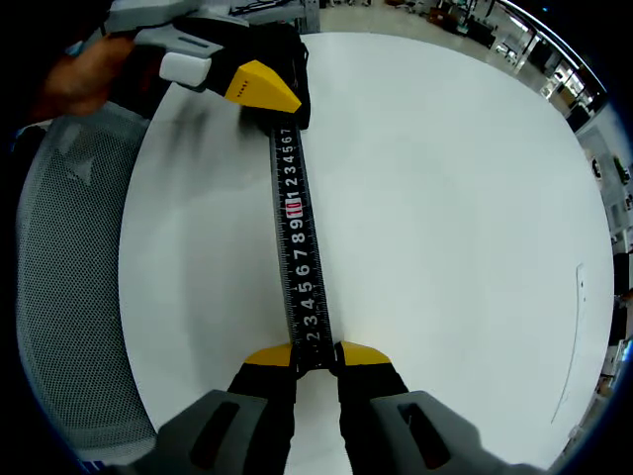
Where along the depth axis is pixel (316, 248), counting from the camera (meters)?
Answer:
0.119 meters, roughly.
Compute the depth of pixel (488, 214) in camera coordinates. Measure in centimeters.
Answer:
13.9 centimeters from the camera.
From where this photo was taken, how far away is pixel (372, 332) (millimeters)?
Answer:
The depth is 125 millimeters.
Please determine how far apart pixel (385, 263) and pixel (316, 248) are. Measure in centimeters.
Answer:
It comes to 4.9 centimeters.
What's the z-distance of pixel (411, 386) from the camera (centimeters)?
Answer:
It's roughly 11.5 centimeters from the lens.
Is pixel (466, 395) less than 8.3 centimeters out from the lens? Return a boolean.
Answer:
False
